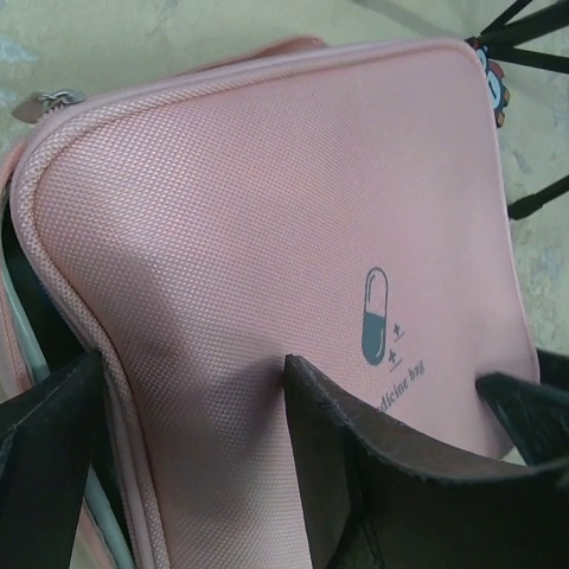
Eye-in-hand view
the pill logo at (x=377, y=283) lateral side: Right
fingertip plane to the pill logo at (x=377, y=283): 0.05 metres
